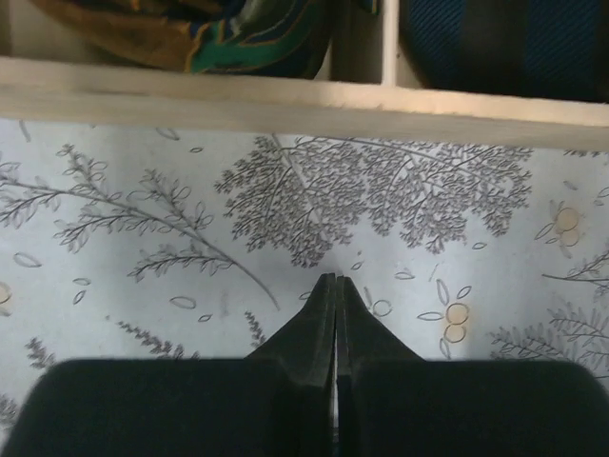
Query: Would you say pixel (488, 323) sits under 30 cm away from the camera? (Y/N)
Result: Y
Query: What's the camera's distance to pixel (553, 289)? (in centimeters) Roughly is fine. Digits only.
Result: 16
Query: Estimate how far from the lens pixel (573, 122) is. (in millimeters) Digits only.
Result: 104
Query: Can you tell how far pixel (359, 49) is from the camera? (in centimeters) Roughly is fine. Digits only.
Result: 11
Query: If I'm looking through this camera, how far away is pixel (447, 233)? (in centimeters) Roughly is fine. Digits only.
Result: 15
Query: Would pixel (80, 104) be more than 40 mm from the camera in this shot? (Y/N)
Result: Y
